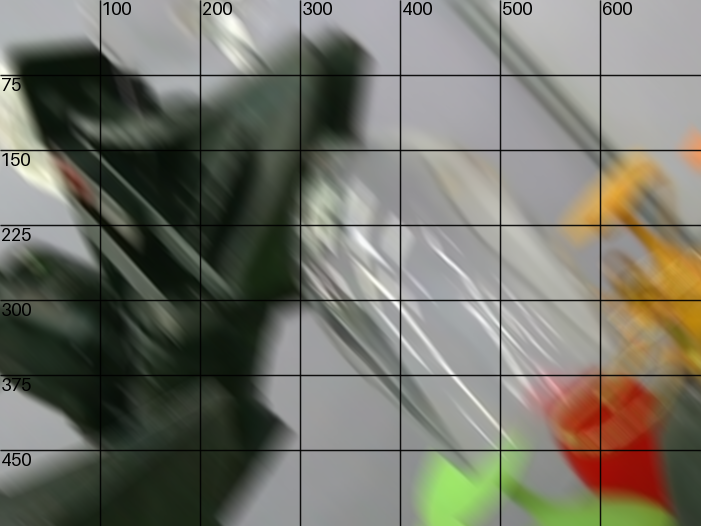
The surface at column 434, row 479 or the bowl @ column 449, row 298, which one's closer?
The nearer one is the bowl @ column 449, row 298.
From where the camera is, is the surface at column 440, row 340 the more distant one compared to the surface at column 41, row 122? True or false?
false
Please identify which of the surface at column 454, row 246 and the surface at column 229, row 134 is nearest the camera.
The nearer one is the surface at column 454, row 246.
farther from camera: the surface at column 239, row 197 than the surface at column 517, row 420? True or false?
true
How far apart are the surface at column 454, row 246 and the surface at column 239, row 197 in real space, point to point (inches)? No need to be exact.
Approximately 3 inches.
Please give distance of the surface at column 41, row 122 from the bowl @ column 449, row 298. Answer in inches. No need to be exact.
~8 inches
